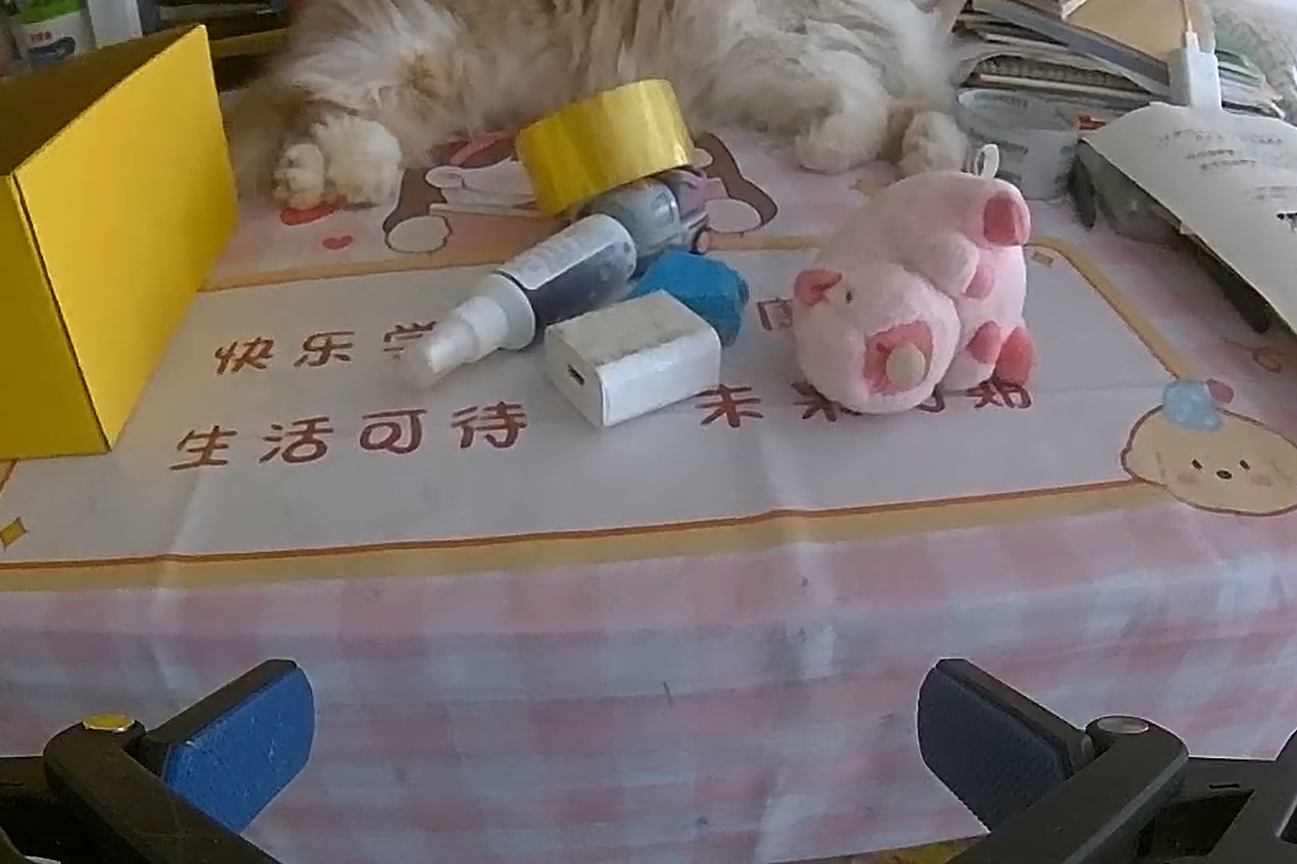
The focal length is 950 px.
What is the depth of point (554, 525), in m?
0.298
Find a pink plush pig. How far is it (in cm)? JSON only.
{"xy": [912, 312], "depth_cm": 30.9}
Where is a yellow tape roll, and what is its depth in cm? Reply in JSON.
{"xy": [606, 158], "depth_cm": 40.1}
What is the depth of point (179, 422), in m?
0.344
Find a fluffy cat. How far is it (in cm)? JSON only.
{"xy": [622, 35], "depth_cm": 54.6}
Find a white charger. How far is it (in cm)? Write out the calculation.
Location: (635, 365)
Edges: (556, 386), (712, 328)
Size in pixels = sqrt((712 - 556)^2 + (386 - 328)^2) = 166 px
True size: about 6.1 cm
Distance = focal length * true size / size in pixels = 950 * 6.1 / 166 = 34.9 cm
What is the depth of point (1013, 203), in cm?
30.7
